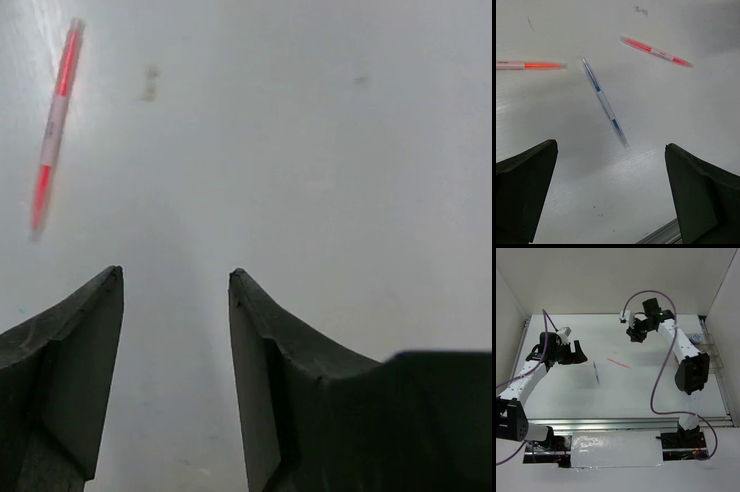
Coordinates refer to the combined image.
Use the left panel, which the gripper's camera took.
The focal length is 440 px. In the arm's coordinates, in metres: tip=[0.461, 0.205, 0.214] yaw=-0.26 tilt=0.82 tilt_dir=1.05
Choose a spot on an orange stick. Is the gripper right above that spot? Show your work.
Orange stick: pixel (55, 124)
Going straight down, the gripper lands at: (119, 226)
Error right in the image: about -0.044 m
Error up in the image: about 0.072 m
Image right, in the arm's axes = (cos(yaw), sin(yaw)) = (cos(-0.26), sin(-0.26)) = (0.966, -0.257)
Image up, in the arm's axes = (-sin(yaw), cos(yaw)) = (0.257, 0.966)
Move = error right * image right + error up * image up = -0.044 * (0.966, -0.257) + 0.072 * (0.257, 0.966) = (-0.024, 0.081) m
Target = tip + move = (0.461, 0.205) + (-0.024, 0.081) = (0.437, 0.286) m
Length of the move = sqrt((-0.024)^2 + 0.081^2) = 0.084 m
Lined up (within 0.02 m)? 0.084 >= 0.02, so no
